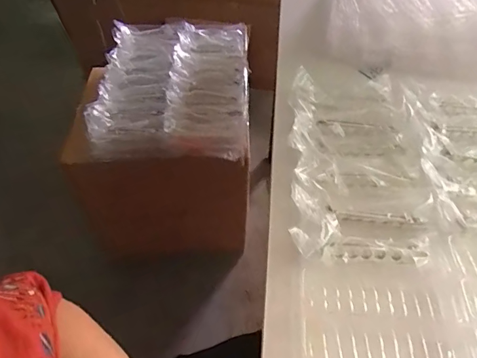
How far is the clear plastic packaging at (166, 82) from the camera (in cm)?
96.7
